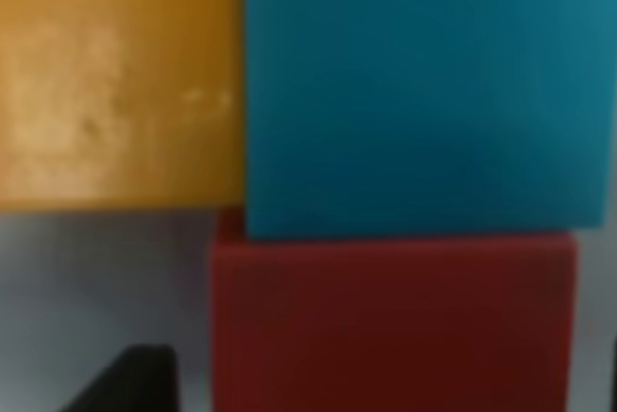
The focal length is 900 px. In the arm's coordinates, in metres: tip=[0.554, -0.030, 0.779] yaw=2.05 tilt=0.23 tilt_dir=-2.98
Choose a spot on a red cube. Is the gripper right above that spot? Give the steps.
Red cube: at (388, 368)
Spot straight below the gripper: (372, 379)
Error right in the picture ≈ -0.001 m
Error up in the picture ≈ 0.009 m
Picture right, in the arm's axes = (cos(yaw), sin(yaw)) = (cos(2.05), sin(2.05)) = (-0.461, 0.887)
Picture up, in the arm's axes = (-sin(yaw), cos(yaw)) = (-0.887, -0.461)
Move = error right * picture right + error up * picture up = -0.001 * (-0.461, 0.887) + 0.009 * (-0.887, -0.461) = (-0.008, -0.005) m
New position = tip + move = (0.554, -0.030) + (-0.008, -0.005) = (0.546, -0.035) m
Distance to move = sqrt((-0.008)^2 + (-0.005)^2) = 0.009 m
Lined up (within 0.02 m)? 0.009 < 0.02, so yes
